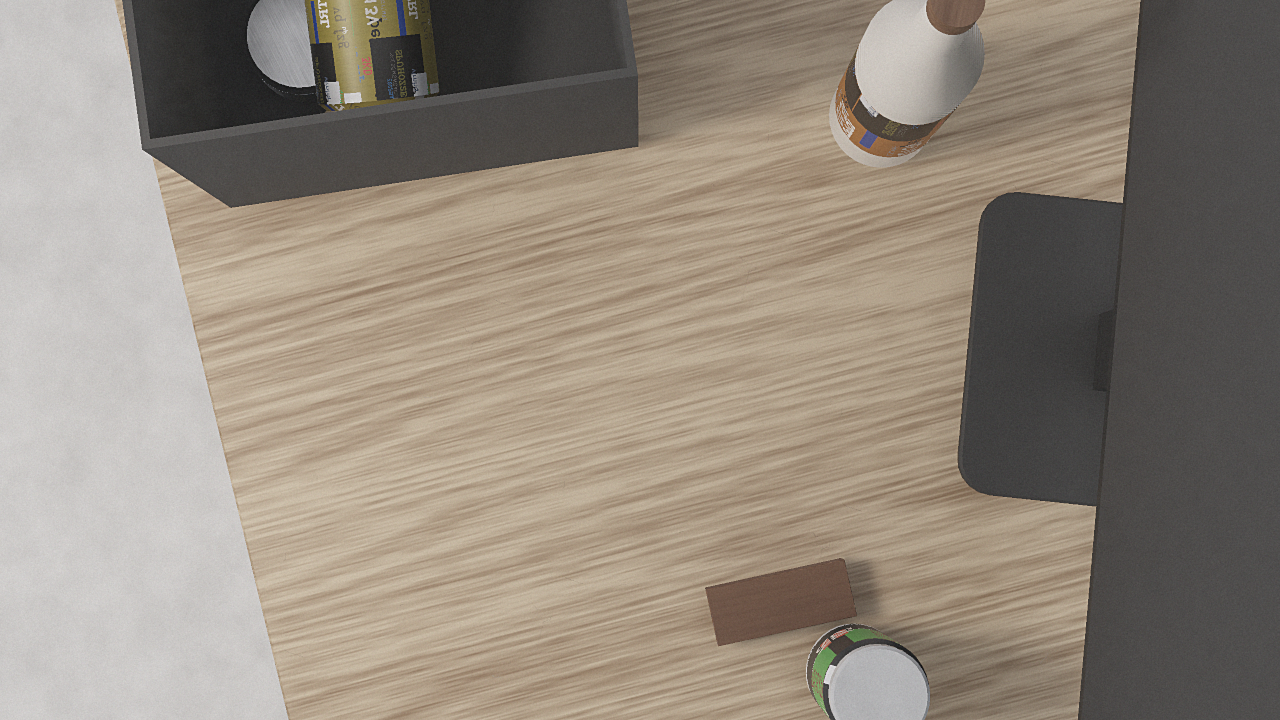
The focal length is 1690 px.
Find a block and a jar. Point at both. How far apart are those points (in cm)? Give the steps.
Block: pixel (780, 601), depth ≈ 118.9 cm
Jar: pixel (371, 52), depth ≈ 112.5 cm
Gap across the image ≈ 46.5 cm
Depth gap = 118.9 − 112.5 = 6.4 cm
Straight-line distance = √(gap across the image² + depth gap²) = √(46.5² + 6.4²) = 46.9 cm
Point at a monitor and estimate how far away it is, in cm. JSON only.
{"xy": [1157, 372], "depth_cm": 102.8}
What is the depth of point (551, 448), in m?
1.220
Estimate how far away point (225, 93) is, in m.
1.235
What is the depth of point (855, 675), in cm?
107.1
